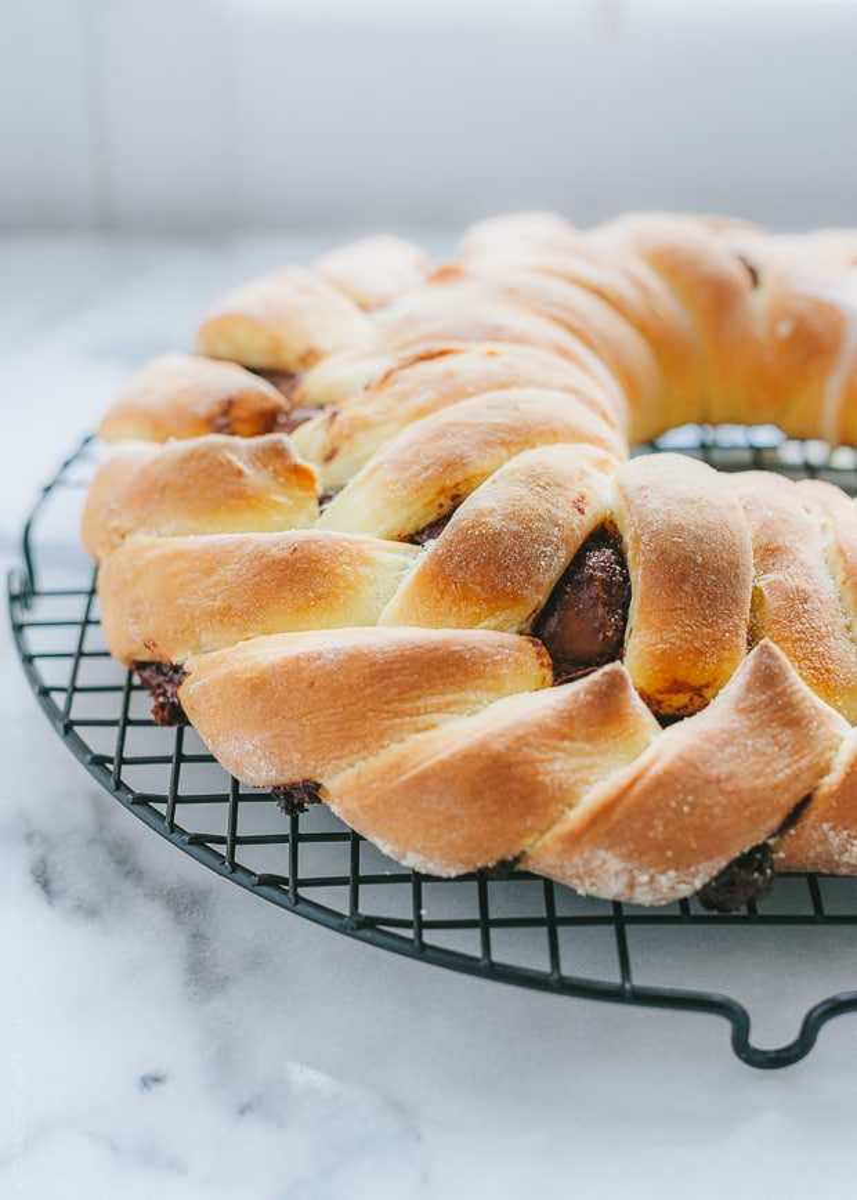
> How far from the camera would you say the chocolate filling at pixel [588, 608] is?
0.480 m
> gripper aperture needed for the chocolate filling at pixel [588, 608]?
0.019 m
